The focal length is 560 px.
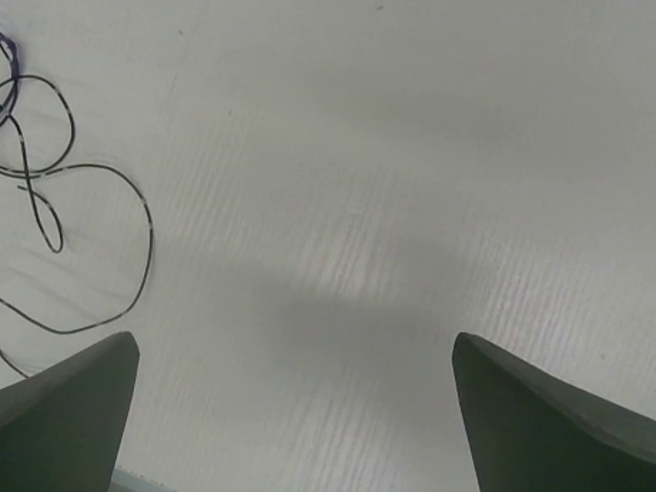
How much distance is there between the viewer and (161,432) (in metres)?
0.283

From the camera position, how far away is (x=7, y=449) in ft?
0.268

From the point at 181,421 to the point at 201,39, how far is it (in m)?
0.197

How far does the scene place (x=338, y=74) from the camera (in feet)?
0.918

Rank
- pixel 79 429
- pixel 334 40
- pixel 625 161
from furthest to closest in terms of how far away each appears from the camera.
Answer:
pixel 334 40 > pixel 625 161 > pixel 79 429

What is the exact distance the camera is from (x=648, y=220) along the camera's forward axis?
253mm

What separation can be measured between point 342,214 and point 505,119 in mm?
86

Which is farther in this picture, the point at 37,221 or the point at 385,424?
the point at 37,221

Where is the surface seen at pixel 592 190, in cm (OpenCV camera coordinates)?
(11.8, -2.5, 25.8)

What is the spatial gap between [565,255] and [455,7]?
0.418 ft

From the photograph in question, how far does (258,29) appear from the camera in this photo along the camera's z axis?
287 mm

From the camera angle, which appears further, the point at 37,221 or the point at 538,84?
the point at 37,221

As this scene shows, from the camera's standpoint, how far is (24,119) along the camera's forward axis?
299mm

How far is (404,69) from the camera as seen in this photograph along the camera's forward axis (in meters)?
0.276

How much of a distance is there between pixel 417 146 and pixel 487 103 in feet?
0.121

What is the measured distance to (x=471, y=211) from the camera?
0.266 m

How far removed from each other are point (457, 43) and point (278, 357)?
173mm

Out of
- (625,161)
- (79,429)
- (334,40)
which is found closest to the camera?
(79,429)

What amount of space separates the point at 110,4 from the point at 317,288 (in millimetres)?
186

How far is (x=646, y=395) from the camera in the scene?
24.9cm

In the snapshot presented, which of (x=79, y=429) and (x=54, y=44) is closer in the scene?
(x=79, y=429)

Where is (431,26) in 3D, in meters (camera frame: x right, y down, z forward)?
(0.049, -0.105, 0.276)

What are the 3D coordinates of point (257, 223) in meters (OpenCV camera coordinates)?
(-0.035, -0.012, 0.280)
